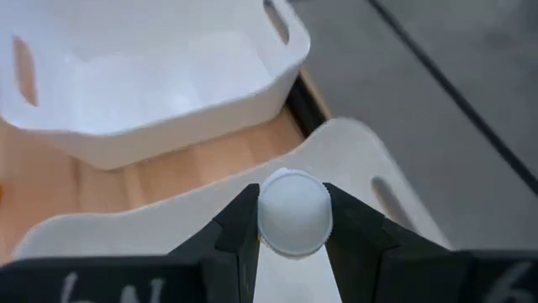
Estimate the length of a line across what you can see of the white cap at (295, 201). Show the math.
Real size ≈ 2.9 cm
Edges: (295, 170), (295, 256)
Size in pixels = 256 − 170 = 86 px
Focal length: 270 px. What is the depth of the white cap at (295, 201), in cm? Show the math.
Depth = focal length × real size / size in pixels = 270 × 2.9 / 86 = 9.1 cm
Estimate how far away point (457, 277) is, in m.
0.040
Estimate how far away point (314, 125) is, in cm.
24.3
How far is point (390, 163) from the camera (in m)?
0.170
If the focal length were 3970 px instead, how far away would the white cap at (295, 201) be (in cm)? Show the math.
Depth = focal length × real size / size in pixels = 3970 × 2.9 / 86 = 133.9 cm
